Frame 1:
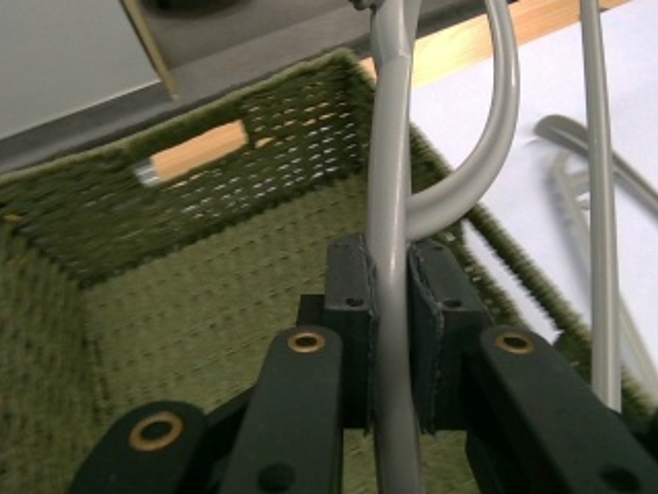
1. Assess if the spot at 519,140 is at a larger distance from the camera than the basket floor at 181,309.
yes
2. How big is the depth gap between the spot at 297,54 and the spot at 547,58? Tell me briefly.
It's 105.5 centimeters farther away.
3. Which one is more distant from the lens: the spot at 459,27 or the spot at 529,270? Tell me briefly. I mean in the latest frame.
The spot at 459,27 is more distant.
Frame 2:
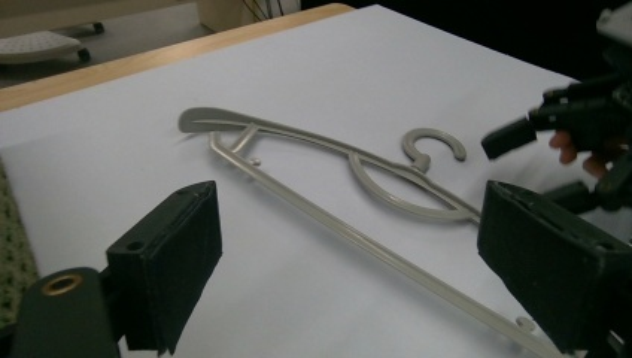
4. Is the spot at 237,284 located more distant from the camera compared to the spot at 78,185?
no
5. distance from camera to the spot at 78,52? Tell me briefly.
154.5 centimeters.
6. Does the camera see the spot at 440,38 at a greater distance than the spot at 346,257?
yes
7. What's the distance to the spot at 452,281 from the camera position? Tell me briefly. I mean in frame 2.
Around 23.2 centimeters.
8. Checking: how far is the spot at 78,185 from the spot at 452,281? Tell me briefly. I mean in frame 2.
Roughly 31.0 centimeters in a straight line.
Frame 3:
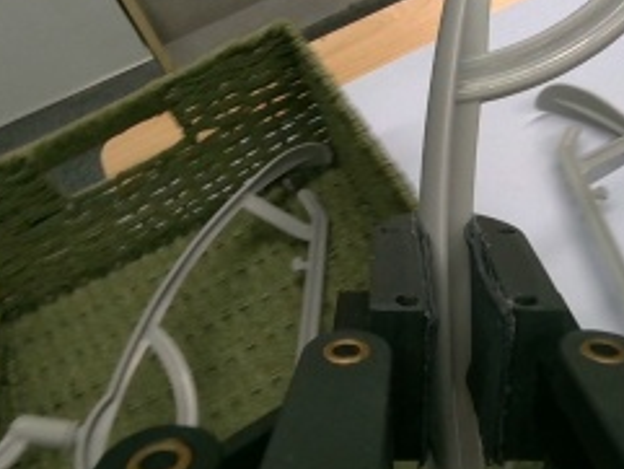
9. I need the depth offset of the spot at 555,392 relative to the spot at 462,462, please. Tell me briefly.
-2.0 centimeters, approximately.
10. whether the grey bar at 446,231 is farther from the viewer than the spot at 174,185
no
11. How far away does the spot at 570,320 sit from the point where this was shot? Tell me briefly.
Depth: 7.5 centimeters.
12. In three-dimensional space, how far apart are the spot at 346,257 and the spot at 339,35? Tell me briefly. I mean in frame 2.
Roughly 40.6 centimeters in a straight line.
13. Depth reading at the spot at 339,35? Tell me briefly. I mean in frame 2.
About 52.3 centimeters from the camera.
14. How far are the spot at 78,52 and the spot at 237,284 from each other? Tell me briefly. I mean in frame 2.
Approximately 184.7 centimeters.
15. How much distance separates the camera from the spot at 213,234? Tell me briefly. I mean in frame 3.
The camera is 37.0 centimeters from the spot at 213,234.
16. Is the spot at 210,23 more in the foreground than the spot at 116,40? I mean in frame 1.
no
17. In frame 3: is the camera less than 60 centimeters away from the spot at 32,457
yes
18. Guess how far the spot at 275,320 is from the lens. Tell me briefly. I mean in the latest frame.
Roughly 34.9 centimeters.
